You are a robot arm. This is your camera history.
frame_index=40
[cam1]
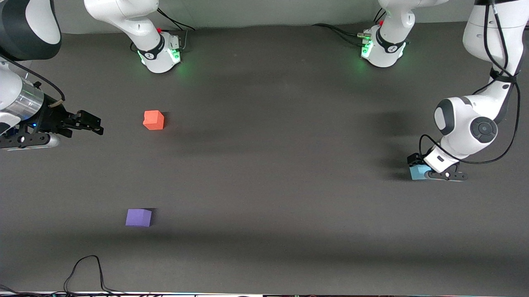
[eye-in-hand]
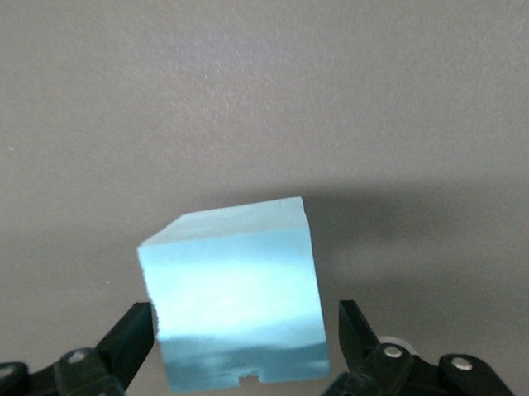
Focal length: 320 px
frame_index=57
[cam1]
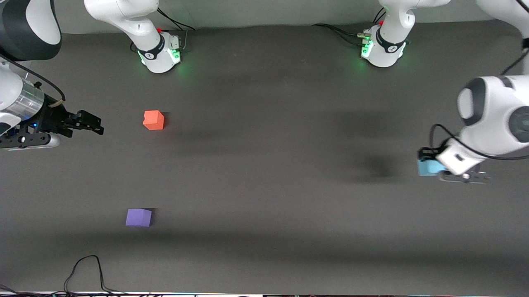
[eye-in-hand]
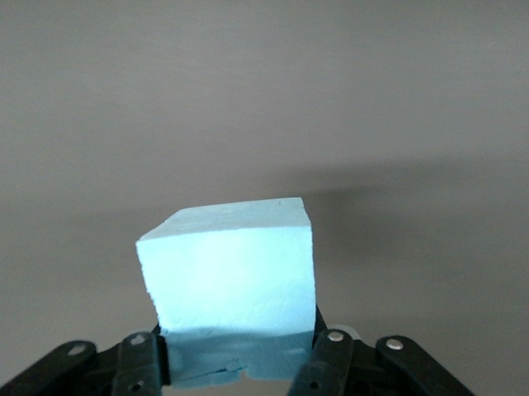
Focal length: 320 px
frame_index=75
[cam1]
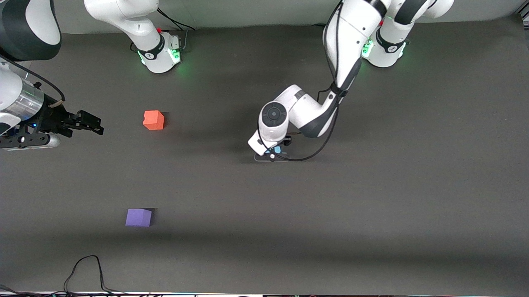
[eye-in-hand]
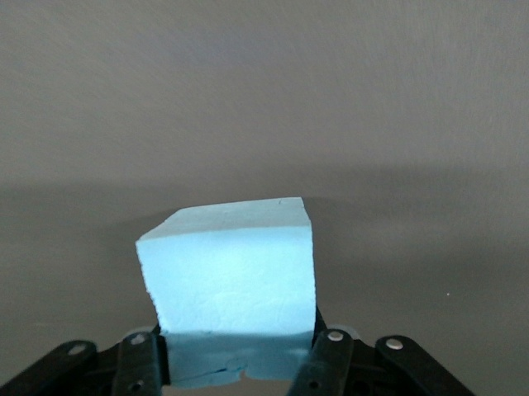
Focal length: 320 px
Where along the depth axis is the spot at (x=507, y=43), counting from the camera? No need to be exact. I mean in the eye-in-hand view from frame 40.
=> 150 millimeters
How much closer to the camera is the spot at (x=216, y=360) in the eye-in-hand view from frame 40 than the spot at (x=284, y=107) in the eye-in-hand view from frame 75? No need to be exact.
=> 54 millimeters
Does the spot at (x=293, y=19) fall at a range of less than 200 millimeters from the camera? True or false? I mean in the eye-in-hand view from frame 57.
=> False
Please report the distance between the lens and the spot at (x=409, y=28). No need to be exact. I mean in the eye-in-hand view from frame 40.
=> 151 millimeters
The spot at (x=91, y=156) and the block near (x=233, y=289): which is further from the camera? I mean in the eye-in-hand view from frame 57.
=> The spot at (x=91, y=156)
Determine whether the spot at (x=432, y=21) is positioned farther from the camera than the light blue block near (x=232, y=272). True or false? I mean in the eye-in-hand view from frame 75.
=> True
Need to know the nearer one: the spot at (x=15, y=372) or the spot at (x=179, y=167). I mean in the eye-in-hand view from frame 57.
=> The spot at (x=179, y=167)
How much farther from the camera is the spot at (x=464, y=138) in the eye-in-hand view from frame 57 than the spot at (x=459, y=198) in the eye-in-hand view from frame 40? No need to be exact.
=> 162 millimeters
